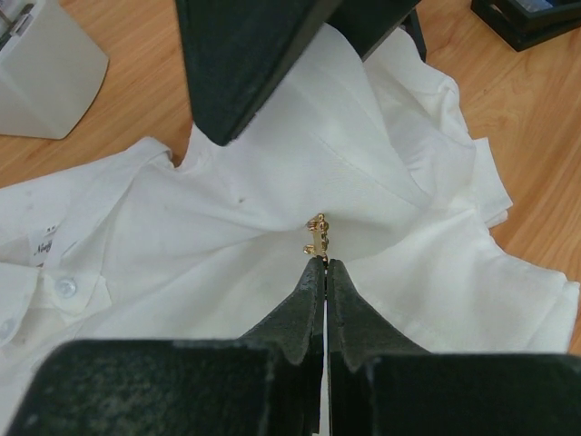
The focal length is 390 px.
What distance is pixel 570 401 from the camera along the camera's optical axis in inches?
1.12

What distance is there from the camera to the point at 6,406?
8.14 inches

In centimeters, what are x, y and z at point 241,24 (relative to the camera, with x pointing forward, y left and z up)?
(9.5, 1.1, 4.6)

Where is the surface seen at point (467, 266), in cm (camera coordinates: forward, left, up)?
(20.2, -9.6, -2.6)

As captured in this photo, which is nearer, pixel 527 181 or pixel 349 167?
pixel 349 167

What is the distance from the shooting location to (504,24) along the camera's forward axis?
12.22 inches

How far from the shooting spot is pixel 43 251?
0.836 ft

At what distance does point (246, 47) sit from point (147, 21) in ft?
1.143

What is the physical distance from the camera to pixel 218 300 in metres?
0.225

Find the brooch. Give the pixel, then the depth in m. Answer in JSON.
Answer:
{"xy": [319, 234], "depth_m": 0.147}

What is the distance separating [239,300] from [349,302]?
13.7cm

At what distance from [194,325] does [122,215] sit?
0.076 metres

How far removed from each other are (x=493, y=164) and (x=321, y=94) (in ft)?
0.532

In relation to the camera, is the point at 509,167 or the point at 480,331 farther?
the point at 509,167

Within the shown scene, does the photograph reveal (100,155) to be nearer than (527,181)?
No

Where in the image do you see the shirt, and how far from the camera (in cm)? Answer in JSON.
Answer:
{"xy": [211, 236], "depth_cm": 20.2}

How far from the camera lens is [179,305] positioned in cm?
21.8

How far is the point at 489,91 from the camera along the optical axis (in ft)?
0.958

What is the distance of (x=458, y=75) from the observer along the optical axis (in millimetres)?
304
